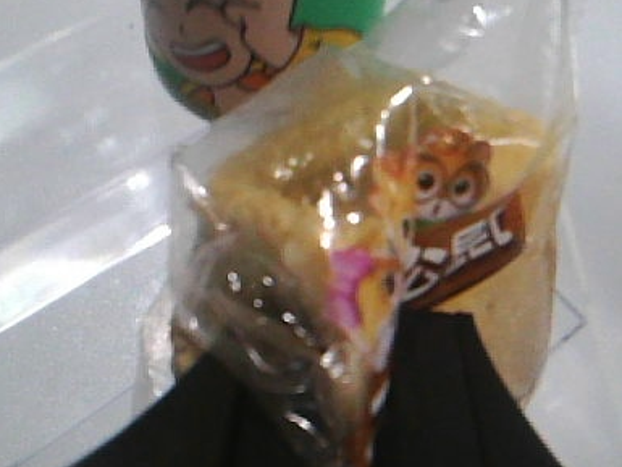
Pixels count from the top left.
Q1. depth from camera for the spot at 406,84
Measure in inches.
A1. It's roughly 5 inches from the lens.

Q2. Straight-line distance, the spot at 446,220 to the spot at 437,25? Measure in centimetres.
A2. approx 5 centimetres

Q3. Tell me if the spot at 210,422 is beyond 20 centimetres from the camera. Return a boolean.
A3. False

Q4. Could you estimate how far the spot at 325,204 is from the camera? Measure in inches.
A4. About 4 inches from the camera.

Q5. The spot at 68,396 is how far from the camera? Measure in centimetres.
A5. Roughly 38 centimetres from the viewpoint.

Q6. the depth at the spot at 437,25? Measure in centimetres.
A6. 14 centimetres or so.

